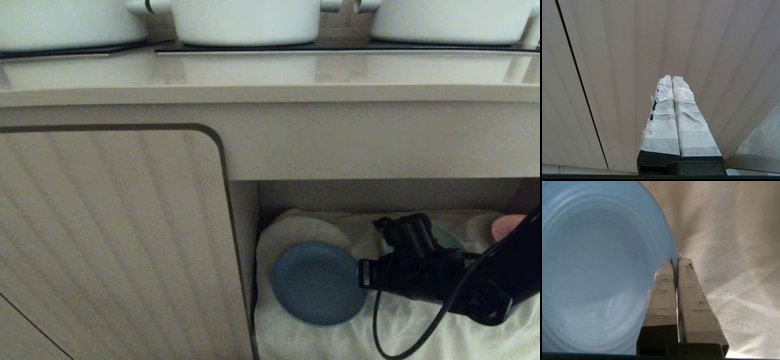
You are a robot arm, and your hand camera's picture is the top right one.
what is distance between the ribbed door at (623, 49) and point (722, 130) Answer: approximately 31.0 cm
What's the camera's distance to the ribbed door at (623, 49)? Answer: approximately 26.9 cm
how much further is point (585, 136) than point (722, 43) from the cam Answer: approximately 20.1 cm
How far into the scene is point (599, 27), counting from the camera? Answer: approximately 24.4 cm
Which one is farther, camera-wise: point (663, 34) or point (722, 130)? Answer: point (722, 130)
